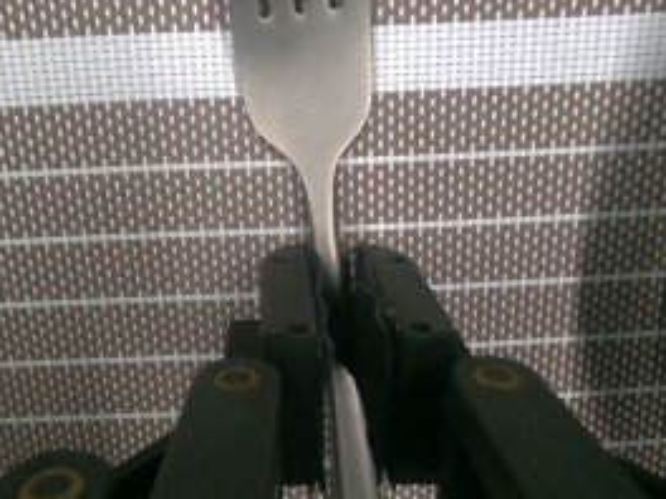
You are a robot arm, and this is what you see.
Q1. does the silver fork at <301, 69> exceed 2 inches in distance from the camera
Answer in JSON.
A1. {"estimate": true}

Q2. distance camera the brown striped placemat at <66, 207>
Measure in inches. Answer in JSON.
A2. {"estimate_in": 3.9}

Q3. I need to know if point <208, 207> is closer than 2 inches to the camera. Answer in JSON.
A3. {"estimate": false}

